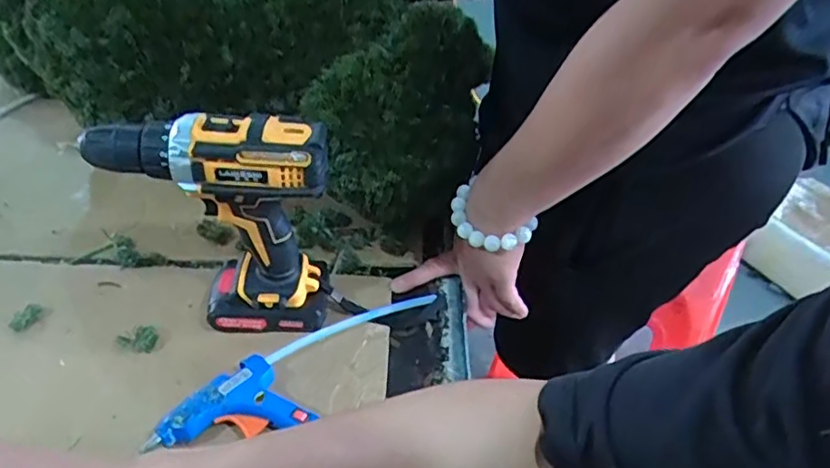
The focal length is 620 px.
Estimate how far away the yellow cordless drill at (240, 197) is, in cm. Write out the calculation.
Edge pixels: (79, 151), (327, 151)
Actual span ≈ 21.9 cm
Apparent span = 327 − 79 = 248 px
Distance from the camera = focal length × actual span ÷ apparent span = 620 × 21.9 ÷ 248 = 54.8 cm
